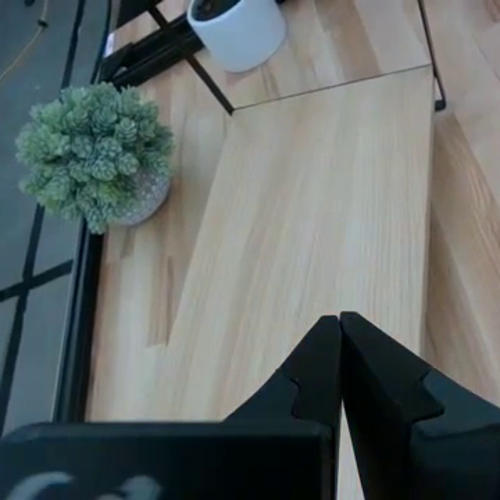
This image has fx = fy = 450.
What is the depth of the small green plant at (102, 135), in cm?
43.4
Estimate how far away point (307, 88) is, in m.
0.478
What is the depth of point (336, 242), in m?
0.326
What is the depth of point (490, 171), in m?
0.346
